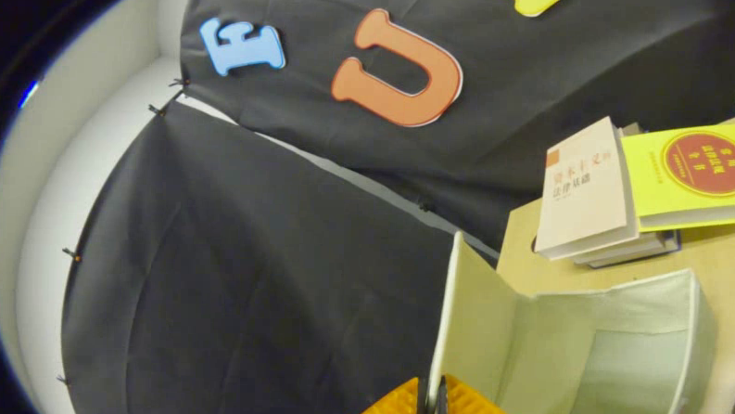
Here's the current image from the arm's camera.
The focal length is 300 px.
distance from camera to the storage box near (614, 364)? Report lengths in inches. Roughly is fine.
roughly 9 in
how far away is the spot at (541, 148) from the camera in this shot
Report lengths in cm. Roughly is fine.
roughly 59 cm
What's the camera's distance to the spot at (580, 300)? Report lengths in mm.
roughly 244 mm
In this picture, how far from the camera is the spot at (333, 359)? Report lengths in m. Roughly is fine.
roughly 0.93 m
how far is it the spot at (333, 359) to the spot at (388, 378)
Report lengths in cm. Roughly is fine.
roughly 21 cm
